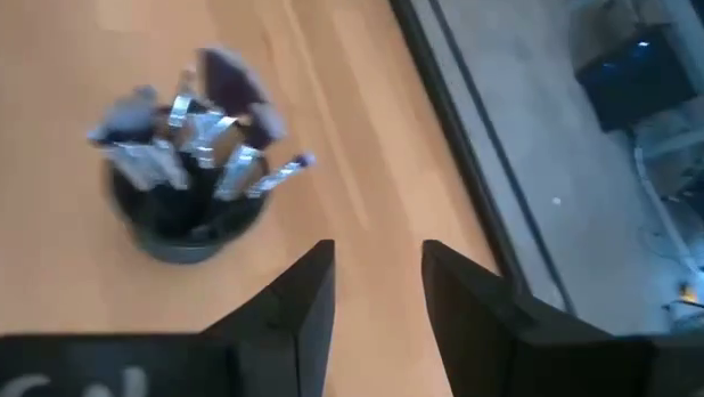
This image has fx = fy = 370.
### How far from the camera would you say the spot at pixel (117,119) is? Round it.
That's 0.19 metres.

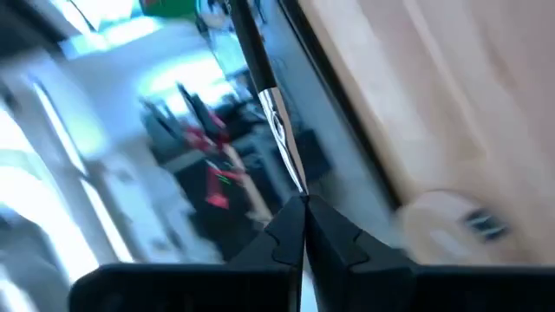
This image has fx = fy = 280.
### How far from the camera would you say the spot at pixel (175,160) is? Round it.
That's 3.35 metres.

